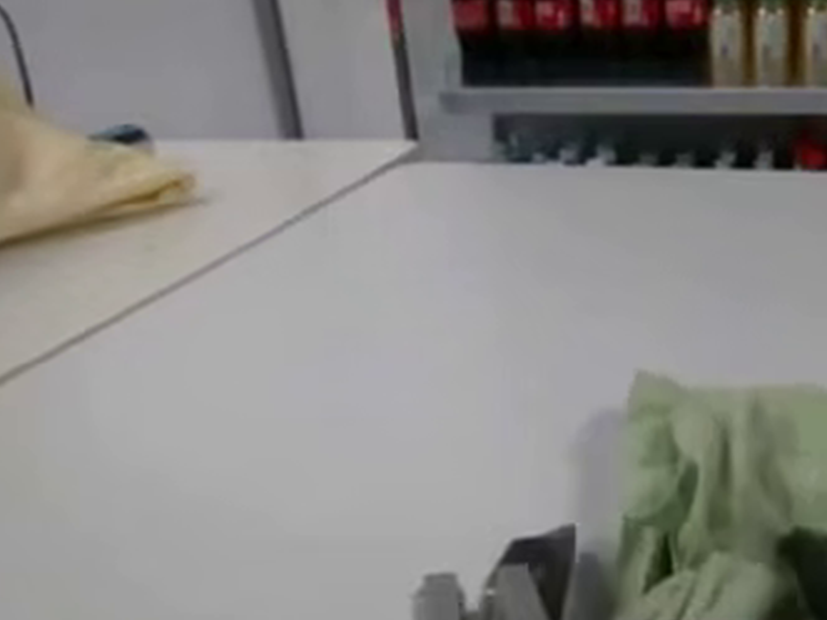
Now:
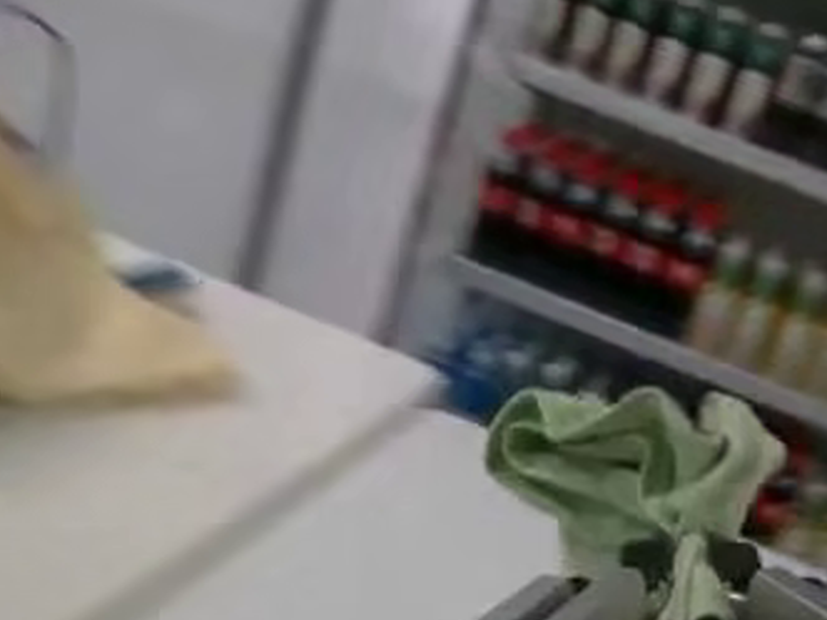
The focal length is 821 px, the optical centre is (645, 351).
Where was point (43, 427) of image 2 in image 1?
[7, 257]
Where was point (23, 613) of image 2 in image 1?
out of view
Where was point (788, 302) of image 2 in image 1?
out of view
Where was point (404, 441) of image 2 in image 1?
[374, 186]
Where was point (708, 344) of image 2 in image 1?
[731, 75]
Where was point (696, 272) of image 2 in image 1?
[695, 4]
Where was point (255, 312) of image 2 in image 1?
[222, 148]
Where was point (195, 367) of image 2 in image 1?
[145, 180]
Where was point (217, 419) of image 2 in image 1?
[180, 217]
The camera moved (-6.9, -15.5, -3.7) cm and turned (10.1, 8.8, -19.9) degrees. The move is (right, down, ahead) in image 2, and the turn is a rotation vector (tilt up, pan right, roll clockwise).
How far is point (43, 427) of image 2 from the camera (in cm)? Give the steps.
Match in image 1: (7, 257)
Lens distortion: too large to triangulate
Depth ≈ 45.9 cm
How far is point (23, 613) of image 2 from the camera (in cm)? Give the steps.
Match in image 1: out of view, so can't triangulate
Depth ≈ 33.7 cm
